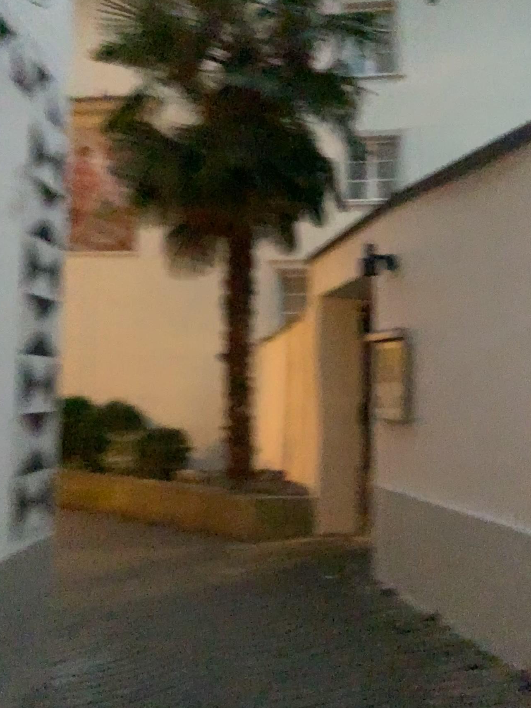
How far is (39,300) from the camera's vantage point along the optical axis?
3.18 m

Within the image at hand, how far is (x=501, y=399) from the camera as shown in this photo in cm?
317

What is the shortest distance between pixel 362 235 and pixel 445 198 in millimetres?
1046

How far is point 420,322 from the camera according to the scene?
3933mm

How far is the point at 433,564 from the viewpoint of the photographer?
3632 millimetres

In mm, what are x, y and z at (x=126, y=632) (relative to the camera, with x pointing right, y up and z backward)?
(-740, -1481, -3591)

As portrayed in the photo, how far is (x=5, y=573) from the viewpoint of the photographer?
2.81 metres

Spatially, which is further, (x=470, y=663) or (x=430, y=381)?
(x=430, y=381)

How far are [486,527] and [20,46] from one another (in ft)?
9.80

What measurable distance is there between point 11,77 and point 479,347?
2.48 metres

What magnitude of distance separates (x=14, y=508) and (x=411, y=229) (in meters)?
2.74

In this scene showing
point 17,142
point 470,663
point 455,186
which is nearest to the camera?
point 17,142

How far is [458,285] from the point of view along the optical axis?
360 centimetres

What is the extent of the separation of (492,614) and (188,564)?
2561mm

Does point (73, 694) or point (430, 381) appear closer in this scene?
point (73, 694)

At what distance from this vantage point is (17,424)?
2.79m

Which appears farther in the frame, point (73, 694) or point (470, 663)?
point (470, 663)

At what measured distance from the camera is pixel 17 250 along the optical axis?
9.04 ft

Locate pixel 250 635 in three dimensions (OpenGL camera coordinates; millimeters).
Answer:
(-78, -1475, -3528)

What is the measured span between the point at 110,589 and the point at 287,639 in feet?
4.83

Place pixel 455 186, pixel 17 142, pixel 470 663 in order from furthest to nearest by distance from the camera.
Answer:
pixel 455 186, pixel 470 663, pixel 17 142

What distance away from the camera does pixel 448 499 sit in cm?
358

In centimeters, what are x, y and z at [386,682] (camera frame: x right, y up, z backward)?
(53, -142, -291)
